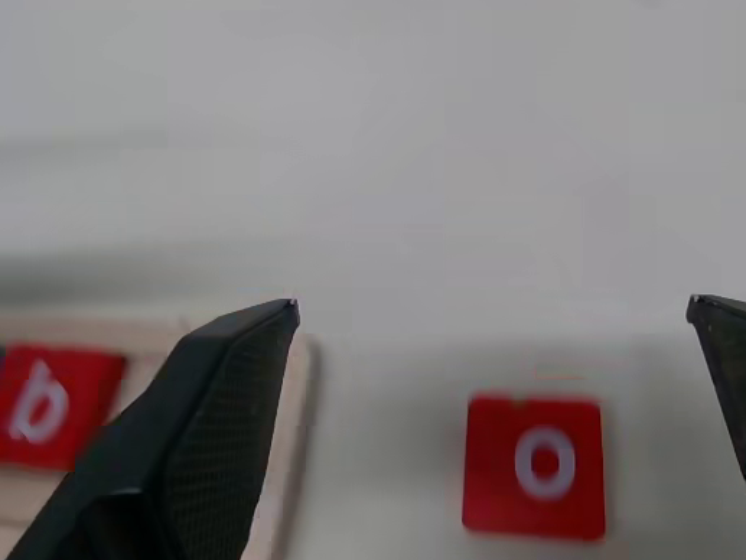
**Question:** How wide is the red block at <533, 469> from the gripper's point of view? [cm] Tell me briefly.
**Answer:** The true width of the red block at <533, 469> is 3.3 cm.

